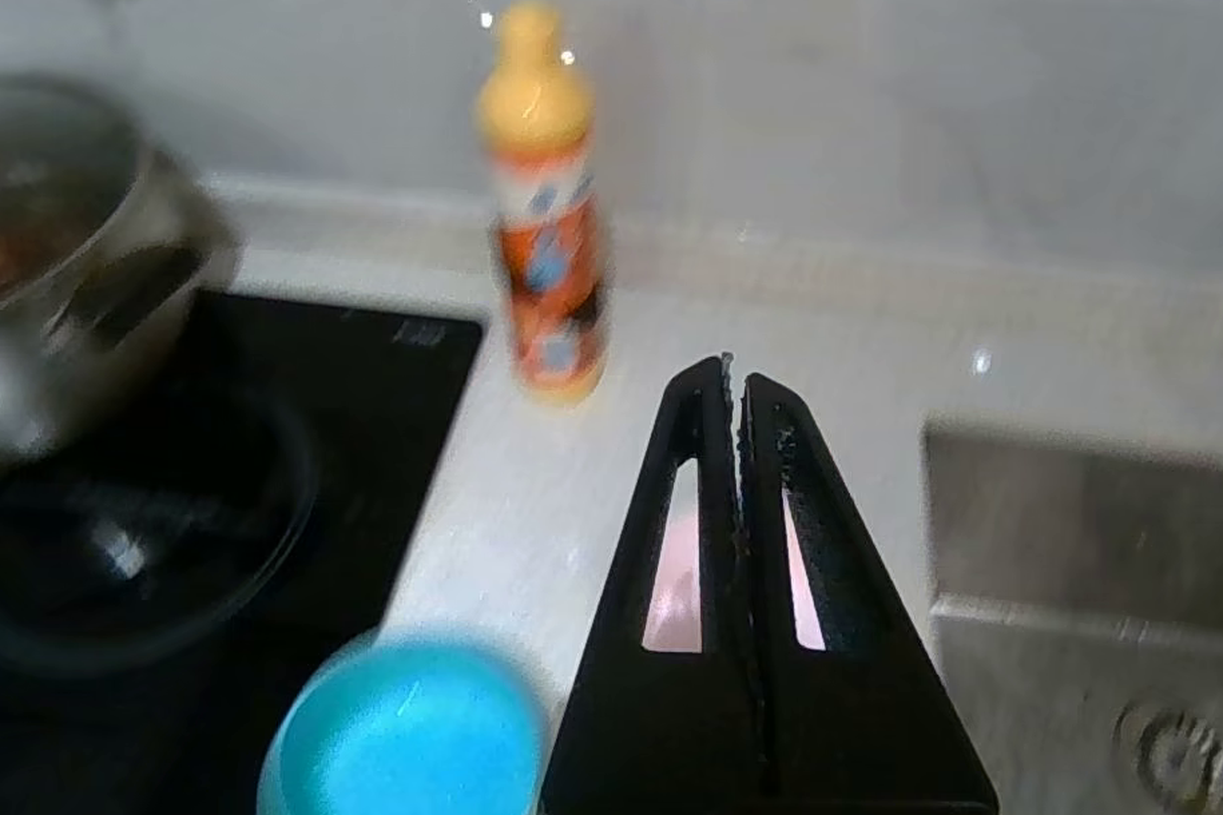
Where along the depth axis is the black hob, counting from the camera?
The estimated depth of the black hob from the camera is 17.1 inches.
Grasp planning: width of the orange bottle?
From the image, the width of the orange bottle is estimated at 1.9 inches.
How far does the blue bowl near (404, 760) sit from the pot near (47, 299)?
A string stretched from the pot near (47, 299) to the blue bowl near (404, 760) would measure 11.6 inches.
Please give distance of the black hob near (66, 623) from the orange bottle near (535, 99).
The vector from the black hob near (66, 623) to the orange bottle near (535, 99) has a length of 13.8 inches.
